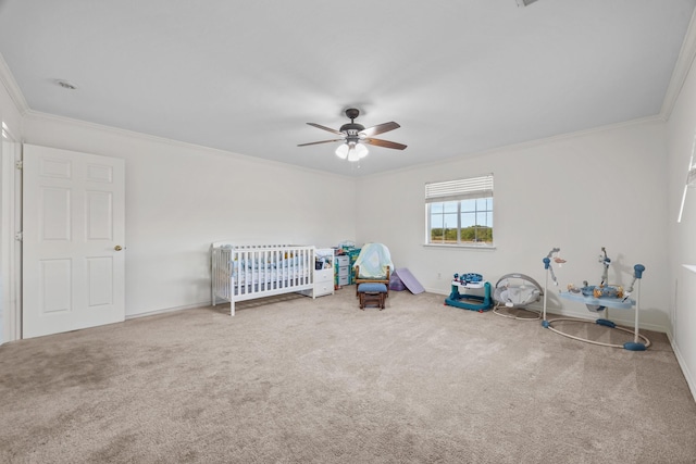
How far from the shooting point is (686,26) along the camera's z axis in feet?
5.84

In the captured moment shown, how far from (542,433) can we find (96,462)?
2261 mm

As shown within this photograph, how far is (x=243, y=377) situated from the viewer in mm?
2209

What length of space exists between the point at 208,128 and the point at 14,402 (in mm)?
2918

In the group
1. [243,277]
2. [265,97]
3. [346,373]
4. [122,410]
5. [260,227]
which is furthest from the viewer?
[260,227]

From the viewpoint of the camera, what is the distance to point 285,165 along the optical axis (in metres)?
5.35

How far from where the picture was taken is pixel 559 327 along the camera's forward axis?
337 centimetres

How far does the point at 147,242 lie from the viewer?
12.7 feet

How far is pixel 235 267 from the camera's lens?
12.8ft

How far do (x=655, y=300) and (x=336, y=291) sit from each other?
4168 mm

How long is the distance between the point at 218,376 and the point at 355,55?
2570 millimetres

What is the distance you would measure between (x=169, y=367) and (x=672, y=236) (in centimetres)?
478

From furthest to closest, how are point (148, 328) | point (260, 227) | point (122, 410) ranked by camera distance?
point (260, 227) > point (148, 328) > point (122, 410)

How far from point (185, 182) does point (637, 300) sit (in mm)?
5408

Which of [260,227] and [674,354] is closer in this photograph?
[674,354]

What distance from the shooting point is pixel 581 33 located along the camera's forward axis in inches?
72.7

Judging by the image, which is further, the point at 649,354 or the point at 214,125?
the point at 214,125

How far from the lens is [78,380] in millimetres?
2154

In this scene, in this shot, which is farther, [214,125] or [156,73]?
[214,125]

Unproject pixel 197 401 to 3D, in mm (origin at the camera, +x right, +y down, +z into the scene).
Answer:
(-969, 1091, 1892)

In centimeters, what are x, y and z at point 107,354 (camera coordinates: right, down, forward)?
(-213, 109, 260)

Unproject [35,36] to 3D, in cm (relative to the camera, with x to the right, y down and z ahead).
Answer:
(-204, -127, 191)

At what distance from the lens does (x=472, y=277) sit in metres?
4.34
